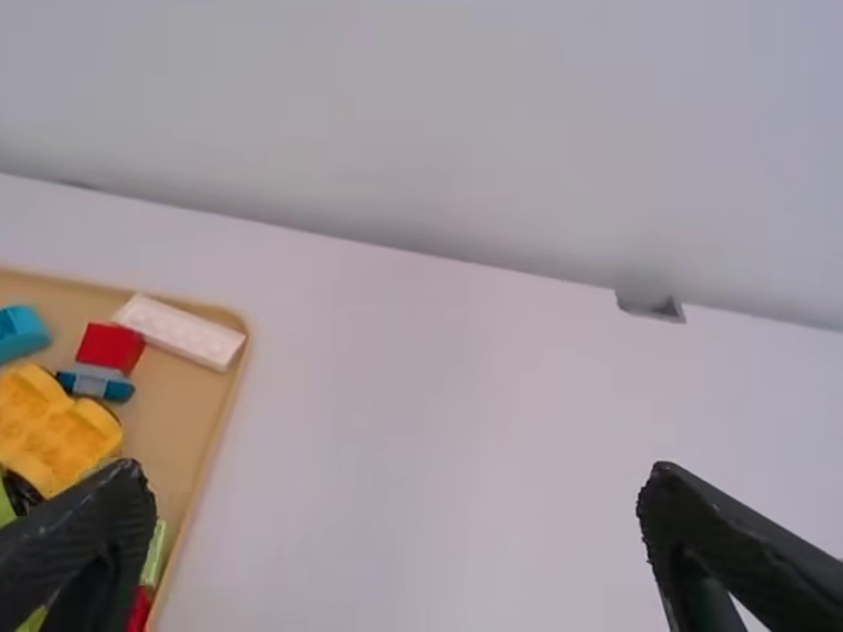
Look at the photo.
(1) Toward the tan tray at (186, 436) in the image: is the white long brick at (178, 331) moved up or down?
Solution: Down
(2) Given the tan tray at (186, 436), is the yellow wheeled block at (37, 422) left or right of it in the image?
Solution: Left
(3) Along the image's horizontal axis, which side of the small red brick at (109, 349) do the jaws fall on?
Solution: Right
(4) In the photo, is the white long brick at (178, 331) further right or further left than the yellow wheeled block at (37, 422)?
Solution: Right
